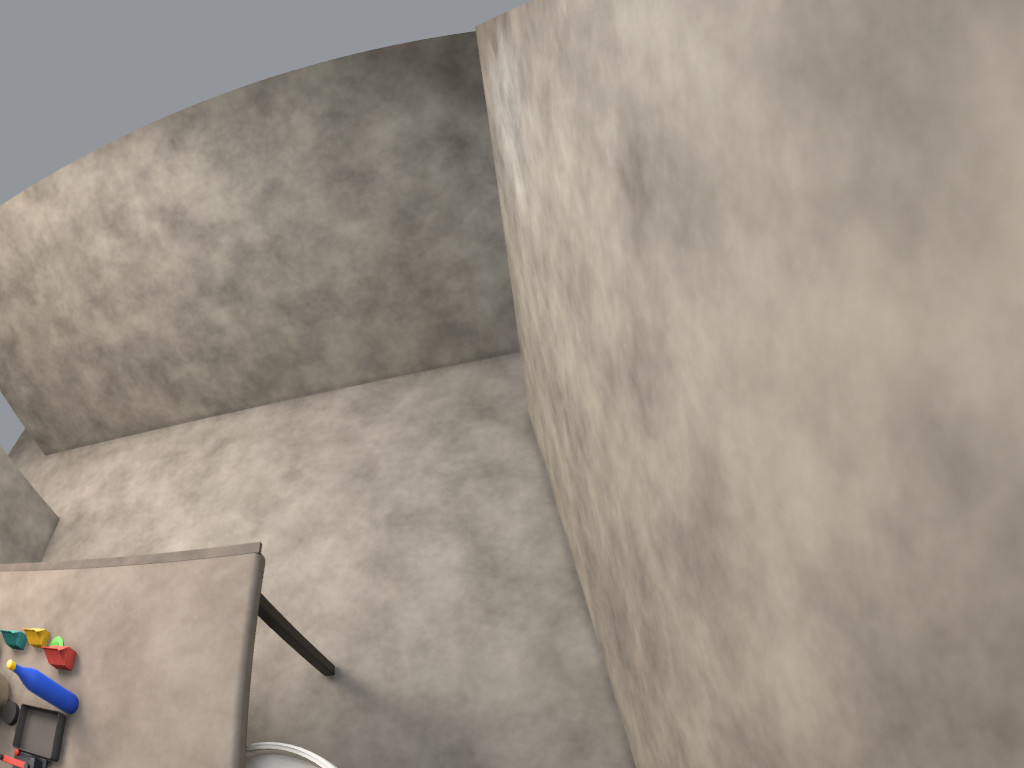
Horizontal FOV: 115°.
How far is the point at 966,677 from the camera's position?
18.0 centimetres

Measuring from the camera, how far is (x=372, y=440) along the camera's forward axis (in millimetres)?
2847

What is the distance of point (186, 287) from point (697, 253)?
3087mm

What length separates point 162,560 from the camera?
1.325m

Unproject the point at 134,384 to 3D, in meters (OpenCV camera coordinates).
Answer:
(-2.676, 0.004, 2.927)

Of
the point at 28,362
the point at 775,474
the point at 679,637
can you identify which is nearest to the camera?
the point at 775,474

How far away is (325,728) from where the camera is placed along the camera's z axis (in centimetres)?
156.2

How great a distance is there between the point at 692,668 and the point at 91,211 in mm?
3498

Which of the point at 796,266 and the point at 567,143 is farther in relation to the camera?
the point at 567,143

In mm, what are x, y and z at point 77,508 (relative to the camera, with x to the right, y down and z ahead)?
(-3049, 874, 2585)

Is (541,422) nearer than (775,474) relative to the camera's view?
No

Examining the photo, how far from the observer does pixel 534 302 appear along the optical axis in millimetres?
1738

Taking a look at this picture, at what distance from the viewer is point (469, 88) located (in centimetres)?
231.0

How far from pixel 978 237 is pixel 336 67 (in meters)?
2.706

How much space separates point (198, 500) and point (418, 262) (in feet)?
6.380

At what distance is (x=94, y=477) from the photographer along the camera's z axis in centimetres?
282.4

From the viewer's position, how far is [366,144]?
239.2cm

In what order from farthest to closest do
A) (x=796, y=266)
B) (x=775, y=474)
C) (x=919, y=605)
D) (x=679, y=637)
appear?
(x=679, y=637) → (x=775, y=474) → (x=796, y=266) → (x=919, y=605)

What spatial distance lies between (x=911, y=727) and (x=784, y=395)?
28.6 centimetres

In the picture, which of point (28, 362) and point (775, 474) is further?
point (28, 362)

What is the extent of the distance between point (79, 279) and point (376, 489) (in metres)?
2.409

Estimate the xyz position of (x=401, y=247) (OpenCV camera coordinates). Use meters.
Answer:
(-0.628, -0.776, 2.783)

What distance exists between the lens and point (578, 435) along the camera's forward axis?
140.4 centimetres
